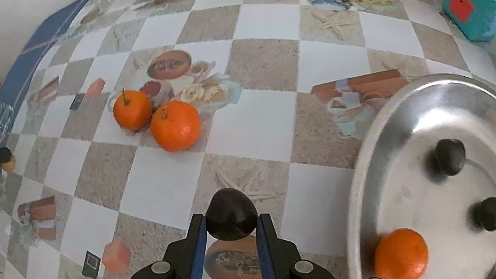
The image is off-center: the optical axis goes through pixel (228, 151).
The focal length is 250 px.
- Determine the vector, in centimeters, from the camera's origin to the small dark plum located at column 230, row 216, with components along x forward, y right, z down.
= (11.6, 0.1, 2.8)
